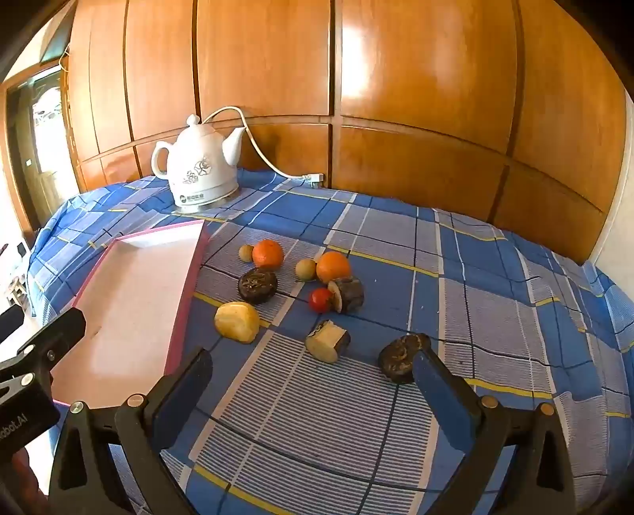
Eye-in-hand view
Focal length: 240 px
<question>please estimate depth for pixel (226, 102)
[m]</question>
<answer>0.468 metres</answer>
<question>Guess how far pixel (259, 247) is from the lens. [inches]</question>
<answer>11.4 inches</answer>
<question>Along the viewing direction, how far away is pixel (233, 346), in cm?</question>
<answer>22.1 centimetres</answer>
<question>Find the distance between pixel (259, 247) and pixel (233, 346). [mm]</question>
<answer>124 millimetres</answer>
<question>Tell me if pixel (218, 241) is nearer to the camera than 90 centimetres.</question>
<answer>Yes</answer>
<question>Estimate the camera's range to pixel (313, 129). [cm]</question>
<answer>46.4 centimetres</answer>
